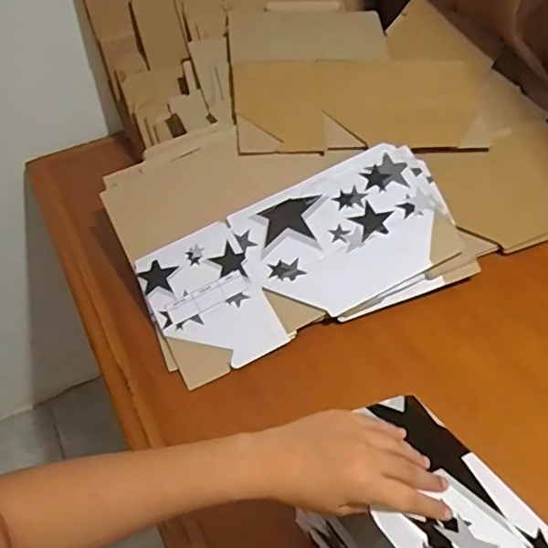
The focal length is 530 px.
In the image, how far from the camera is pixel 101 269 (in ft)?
2.526

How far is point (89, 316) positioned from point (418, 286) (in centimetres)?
45.4

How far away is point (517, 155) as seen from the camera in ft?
2.757

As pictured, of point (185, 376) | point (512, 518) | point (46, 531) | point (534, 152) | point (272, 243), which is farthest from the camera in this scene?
point (534, 152)

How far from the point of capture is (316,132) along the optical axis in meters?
0.808

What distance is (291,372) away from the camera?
673 mm

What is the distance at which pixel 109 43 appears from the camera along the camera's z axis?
35.60 inches

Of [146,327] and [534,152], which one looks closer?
[146,327]

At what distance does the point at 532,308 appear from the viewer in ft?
2.332

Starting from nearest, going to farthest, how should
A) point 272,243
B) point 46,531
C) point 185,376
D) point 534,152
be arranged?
point 46,531 → point 185,376 → point 272,243 → point 534,152

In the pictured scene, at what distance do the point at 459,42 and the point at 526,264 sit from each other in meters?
0.420

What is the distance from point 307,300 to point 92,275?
0.319m

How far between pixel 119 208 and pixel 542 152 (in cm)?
66.6

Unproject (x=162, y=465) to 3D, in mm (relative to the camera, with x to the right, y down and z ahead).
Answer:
(-79, 135, 376)

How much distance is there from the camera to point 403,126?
827 mm

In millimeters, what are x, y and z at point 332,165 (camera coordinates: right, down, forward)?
(87, -160, 787)

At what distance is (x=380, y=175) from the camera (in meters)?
0.770

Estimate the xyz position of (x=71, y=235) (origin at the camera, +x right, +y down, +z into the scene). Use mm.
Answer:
(-329, -63, 866)

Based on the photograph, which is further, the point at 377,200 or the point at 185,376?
the point at 377,200

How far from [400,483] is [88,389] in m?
1.297

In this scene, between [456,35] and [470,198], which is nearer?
[470,198]

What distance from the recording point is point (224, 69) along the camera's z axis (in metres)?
0.856

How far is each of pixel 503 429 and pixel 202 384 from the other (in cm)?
36.6
